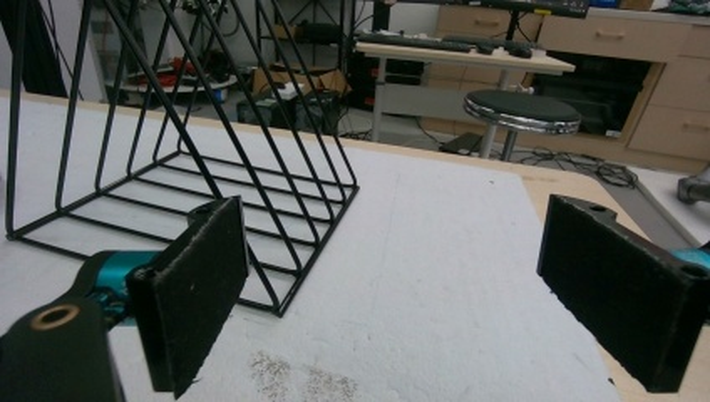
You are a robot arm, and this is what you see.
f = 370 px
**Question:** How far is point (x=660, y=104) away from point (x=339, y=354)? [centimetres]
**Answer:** Close to 269.9 cm.

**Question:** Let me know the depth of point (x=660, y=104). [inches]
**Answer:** 82.7 in, roughly.

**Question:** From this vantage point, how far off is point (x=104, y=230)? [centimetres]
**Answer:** It's about 25.0 cm away.

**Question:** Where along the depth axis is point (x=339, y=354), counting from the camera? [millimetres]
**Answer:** Approximately 178 mm.

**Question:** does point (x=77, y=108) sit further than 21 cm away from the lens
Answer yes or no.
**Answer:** yes

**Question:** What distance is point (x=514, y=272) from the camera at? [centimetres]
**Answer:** About 24.4 cm.

